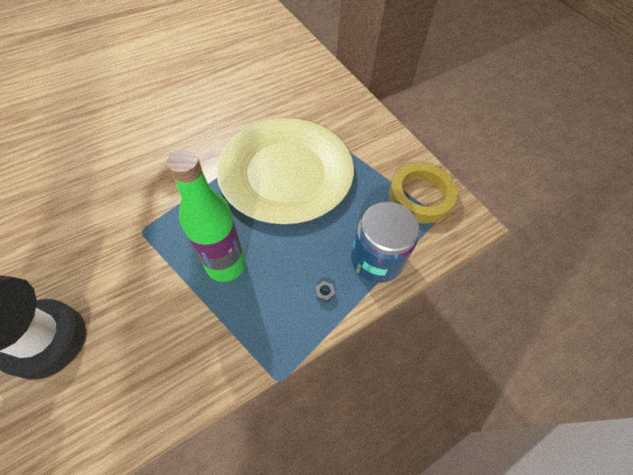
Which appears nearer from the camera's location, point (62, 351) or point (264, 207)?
point (62, 351)

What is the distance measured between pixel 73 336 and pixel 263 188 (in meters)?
0.34

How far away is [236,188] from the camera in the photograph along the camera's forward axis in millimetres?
615

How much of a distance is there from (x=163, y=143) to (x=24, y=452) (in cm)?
49.4

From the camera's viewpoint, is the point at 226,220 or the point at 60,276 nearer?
the point at 226,220

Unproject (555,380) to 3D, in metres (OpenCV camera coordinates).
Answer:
(0.788, 0.470, 1.204)

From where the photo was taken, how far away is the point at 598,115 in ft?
6.08

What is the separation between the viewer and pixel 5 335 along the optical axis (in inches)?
14.75

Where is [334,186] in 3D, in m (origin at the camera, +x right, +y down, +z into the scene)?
(0.030, -0.087, 0.623)

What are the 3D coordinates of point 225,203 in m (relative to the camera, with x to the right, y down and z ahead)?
(-0.108, -0.041, 0.437)

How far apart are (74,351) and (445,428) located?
1055 mm

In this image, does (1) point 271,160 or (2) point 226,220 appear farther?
(1) point 271,160

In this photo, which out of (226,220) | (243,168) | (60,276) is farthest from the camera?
(243,168)

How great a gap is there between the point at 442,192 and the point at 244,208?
0.34 meters

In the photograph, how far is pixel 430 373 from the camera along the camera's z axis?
1202 mm

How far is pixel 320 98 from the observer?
750mm

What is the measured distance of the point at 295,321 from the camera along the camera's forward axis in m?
0.52

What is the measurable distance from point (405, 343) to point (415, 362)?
0.07 m

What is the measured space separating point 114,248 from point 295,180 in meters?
0.31

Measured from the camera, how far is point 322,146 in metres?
0.67

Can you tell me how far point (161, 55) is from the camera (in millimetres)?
801

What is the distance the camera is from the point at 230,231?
0.46 m

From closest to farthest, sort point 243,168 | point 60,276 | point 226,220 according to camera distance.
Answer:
point 226,220
point 60,276
point 243,168
